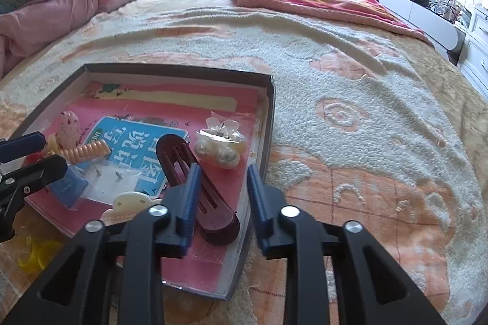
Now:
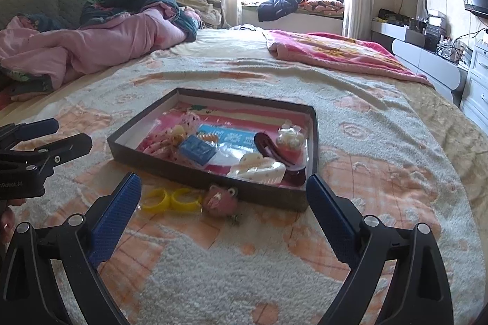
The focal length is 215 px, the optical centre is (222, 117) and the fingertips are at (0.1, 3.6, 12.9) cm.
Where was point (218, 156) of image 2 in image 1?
[98, 184]
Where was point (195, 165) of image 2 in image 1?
[59, 206]
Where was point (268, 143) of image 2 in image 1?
[180, 155]
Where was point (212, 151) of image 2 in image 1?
[79, 185]
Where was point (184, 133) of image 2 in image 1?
[57, 148]
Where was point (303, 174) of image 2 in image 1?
[235, 229]
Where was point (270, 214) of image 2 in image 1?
[166, 299]
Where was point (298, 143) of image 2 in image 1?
[232, 155]
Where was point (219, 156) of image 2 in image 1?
[100, 184]
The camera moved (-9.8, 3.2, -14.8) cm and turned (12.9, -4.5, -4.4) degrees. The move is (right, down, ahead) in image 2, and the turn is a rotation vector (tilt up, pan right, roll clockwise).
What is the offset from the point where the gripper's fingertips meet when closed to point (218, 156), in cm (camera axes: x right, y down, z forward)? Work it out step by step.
Same point in image 1: (98, 184)
Lens distortion: too large to triangulate
Estimated depth: about 30.2 cm
Right of the camera = (x - centre x) * depth / focal length = (218 - 222) * 30.2 / 215 = -0.6 cm
Down from the camera = (y - centre y) * depth / focal length = (156 - 117) * 30.2 / 215 = 5.5 cm
Offset = (right, down, depth) - fingertips = (-0.6, 5.5, 30.2) - (0.1, 3.6, 12.9) = (-0.7, 1.9, 17.3) cm
Would closing now pinch that exact spot? no
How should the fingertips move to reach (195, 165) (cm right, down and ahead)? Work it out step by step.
Same point in image 1: (59, 206)
Lens distortion: too large to triangulate
Estimated depth: about 28.5 cm
Right of the camera: about -3.7 cm
Down from the camera: about 6.5 cm
Offset = (right, down, depth) - fingertips = (-3.7, 6.5, 28.5) - (0.1, 3.6, 12.9) = (-3.8, 2.9, 15.6) cm
Would closing now pinch that exact spot? no
